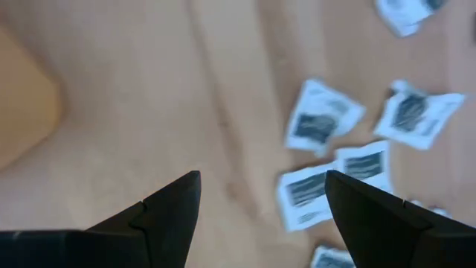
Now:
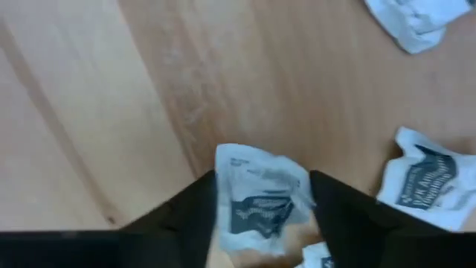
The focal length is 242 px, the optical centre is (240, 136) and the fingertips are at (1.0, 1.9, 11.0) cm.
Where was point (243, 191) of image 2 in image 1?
[311, 110]
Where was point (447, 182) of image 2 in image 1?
[422, 113]
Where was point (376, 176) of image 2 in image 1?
[380, 109]
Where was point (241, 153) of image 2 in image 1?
[318, 87]
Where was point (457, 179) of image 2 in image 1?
[427, 111]
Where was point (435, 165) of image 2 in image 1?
[415, 102]
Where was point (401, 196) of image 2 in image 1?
[394, 121]
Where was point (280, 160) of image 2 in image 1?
[340, 95]
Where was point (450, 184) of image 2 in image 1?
[423, 115]
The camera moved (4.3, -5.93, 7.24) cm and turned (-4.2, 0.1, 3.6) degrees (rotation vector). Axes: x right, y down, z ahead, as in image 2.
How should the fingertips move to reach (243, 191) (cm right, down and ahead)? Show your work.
Same point in image 1: (311, 110)
Lens distortion: small
Corrected for the turn = (311, 110) rotated by (4.2, -0.1, -3.6) degrees = (309, 87)
Parallax in y = 87 − 191 = -104 px
Pixels from centre = 87 − 136 = -49 px
Depth = (focal length × move down − pixels from centre × move ahead) / parallax = (242 × (-5.93) − (-49) × 7.24) / (-104) = (-1435.06 − (-354.76)) / (-104) = -1080.3 / (-104) = 10.4 cm
Right of the camera = (x − centre x) × depth / focal length = (243 − 240) × 10.4 / 242 = 0.1 cm
Down from the camera = (y − centre y) × depth / focal length = (191 − 136) × 10.4 / 242 = 2.4 cm
From the fingertips = (right, down, depth) − fingertips = (0.1, 2.4, 10.4) − (1.0, 1.9, 11.0) = (-0.9, 0.5, -0.6) cm
Between the fingers? yes
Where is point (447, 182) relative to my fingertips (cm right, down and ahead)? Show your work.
Same point in image 1: (422, 113)
Lens distortion: small
Corrected for the turn = (422, 113) rotated by (4.2, -0.1, -3.6) degrees = (421, 83)
Parallax in y = 83 − 182 = -99 px
Pixels from centre = 83 − 136 = -53 px
Depth = (focal length × move down − pixels from centre × move ahead) / parallax = (242 × (-5.93) − (-53) × 7.24) / (-99) = (-1435.06 − (-383.72)) / (-99) = -1051.34 / (-99) = 10.6 cm
Right of the camera ≈ 9.2 cm
Down from the camera ≈ 2.1 cm
From the fingertips = (right, down, depth) − fingertips = (9.2, 2.1, 10.6) − (1.0, 1.9, 11.0) = (8.2, 0.2, -0.4) cm
Between the fingers? no
